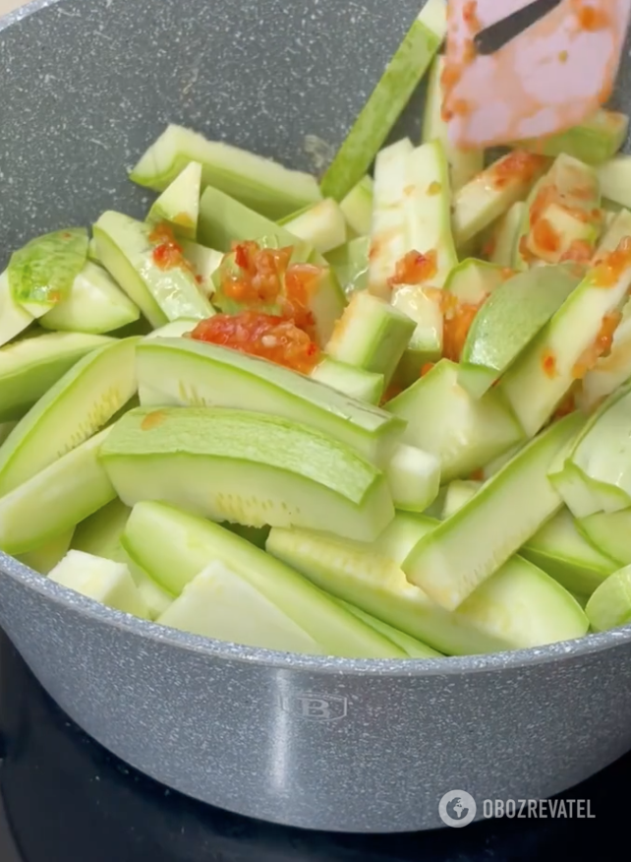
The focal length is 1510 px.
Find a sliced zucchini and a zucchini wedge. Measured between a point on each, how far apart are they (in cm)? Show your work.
Sliced zucchini: at (412, 608), depth ≈ 46.0 cm
Zucchini wedge: at (246, 470), depth ≈ 46.0 cm
Difference across the image ≈ 6.6 cm
Depth difference = 46.0 - 46.0 = 0.0 cm
Straight-line distance = sqrt(difference across the image^2 + depth difference^2) = sqrt(6.6^2 + 0.0^2) = 6.6 cm
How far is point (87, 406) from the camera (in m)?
0.512
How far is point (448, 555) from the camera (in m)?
0.449
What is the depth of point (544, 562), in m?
0.480
